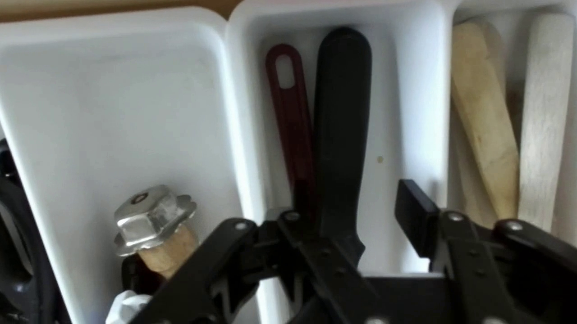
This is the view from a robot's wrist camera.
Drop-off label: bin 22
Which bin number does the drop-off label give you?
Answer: The label gives bin 22.
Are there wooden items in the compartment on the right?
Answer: Yes, there are.
Figure out whether point <176, 37> or point <219, 231> is nearer the camera. Format: JSON
Answer: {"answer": "point <219, 231>"}
What's the z-distance of the broad black handle @ <343, 112> from the camera, in mm? Format: JSON
Answer: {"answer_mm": 180}
how far apart the bottle stopper @ <155, 224> and the broad black handle @ <343, 112>
Give it in mm. Format: JSON
Answer: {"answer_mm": 112}
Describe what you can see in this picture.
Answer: A black gripper is over white drawer compartments holding a metal-topped stopper, a dark red handle beside a broad black one, and some pale wooden pieces.
Need to know the nearer one: the thin red handle @ <293, 117> or the bottle stopper @ <155, 224>. Format: JSON
Answer: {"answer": "bottle stopper"}
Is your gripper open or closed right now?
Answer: It's open.
